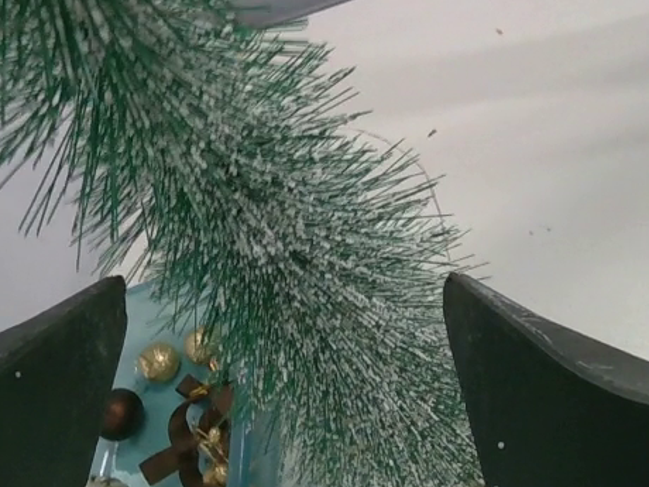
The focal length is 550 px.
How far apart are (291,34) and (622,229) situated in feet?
1.80

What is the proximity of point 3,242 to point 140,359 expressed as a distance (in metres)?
0.24

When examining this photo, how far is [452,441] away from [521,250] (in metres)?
0.21

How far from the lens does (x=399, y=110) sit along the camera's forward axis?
57.7 cm

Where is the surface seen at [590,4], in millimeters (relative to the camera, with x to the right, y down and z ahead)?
(251, -226, 524)

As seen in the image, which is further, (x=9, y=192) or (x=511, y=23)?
(x=9, y=192)

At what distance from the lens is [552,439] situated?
9.0cm

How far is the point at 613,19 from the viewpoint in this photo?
1.645 feet

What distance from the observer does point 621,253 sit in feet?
1.28

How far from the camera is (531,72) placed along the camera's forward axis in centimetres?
51.6

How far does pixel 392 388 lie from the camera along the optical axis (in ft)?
0.77

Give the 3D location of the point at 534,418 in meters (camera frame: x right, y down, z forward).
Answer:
(0.035, 0.030, 0.097)

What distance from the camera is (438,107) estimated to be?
21.69 inches

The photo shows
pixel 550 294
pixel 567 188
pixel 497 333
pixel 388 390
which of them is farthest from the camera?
pixel 567 188

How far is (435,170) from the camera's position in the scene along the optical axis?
20.12 inches

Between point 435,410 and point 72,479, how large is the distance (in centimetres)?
17.3

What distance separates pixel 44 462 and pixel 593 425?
90 millimetres

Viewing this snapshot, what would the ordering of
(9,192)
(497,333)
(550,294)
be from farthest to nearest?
(9,192) → (550,294) → (497,333)

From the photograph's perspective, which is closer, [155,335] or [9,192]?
[155,335]

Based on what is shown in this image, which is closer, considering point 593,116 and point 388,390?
point 388,390

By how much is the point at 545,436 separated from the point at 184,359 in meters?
0.48

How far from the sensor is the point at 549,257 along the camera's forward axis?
414mm

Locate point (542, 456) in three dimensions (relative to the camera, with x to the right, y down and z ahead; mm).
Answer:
(36, 35, 95)
